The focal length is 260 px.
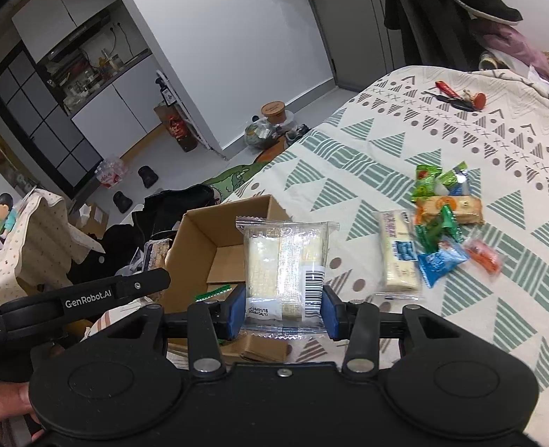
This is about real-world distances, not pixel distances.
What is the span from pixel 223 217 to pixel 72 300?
289 mm

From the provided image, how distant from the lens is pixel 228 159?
1.496 m

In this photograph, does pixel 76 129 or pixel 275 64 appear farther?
pixel 76 129

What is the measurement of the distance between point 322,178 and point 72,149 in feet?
9.910

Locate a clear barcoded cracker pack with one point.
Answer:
[286, 269]

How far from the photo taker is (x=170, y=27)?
3.012 feet

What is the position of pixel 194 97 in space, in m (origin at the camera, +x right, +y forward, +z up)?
(-0.411, 1.176, 0.639)

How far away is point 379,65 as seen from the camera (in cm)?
120.7

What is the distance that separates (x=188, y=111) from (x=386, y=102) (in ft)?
3.947

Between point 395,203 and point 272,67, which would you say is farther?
point 272,67

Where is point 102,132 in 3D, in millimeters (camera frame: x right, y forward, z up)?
(-1615, 1956, 844)

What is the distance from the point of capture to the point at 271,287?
129 millimetres

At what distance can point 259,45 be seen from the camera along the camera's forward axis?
1.215 metres

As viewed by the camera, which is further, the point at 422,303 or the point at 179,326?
the point at 422,303

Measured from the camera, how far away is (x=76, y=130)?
2.120 m

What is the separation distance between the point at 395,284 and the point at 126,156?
8.462 feet

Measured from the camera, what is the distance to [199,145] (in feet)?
5.748

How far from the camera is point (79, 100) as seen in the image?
66.45 inches
